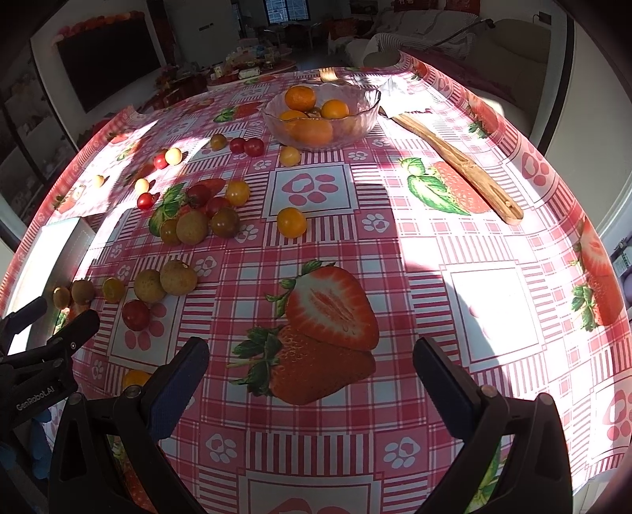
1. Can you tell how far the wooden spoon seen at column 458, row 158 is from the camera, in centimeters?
about 19.4 cm
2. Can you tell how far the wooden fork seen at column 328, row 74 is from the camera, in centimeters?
about 37.8 cm
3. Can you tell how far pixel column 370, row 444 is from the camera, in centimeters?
about 9.7 cm
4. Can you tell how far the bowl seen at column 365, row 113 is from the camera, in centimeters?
about 18.3 cm
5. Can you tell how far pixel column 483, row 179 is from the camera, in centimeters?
about 17.4 cm
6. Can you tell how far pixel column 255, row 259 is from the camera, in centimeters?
about 16.6 cm
